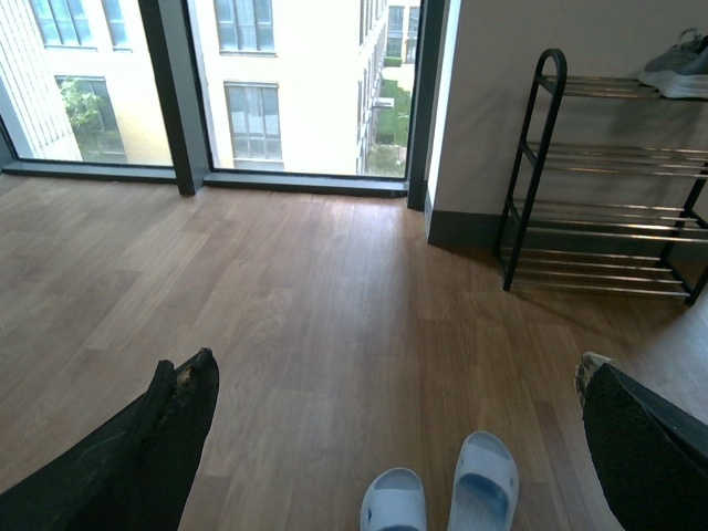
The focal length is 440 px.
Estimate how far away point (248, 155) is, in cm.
167.8
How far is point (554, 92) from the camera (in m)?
0.829
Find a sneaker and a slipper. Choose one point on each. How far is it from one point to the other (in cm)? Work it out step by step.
Sneaker: at (677, 72), depth: about 82.9 cm
Slipper: at (394, 500), depth: about 58.3 cm
Gap in the image plane: about 88.2 cm
Depth gap = 82.9 - 58.3 = 24.6 cm
Distance = sqrt(gap in the image plane^2 + depth gap^2) = sqrt(88.2^2 + 24.6^2) = 91.6 cm
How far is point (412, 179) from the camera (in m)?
1.385
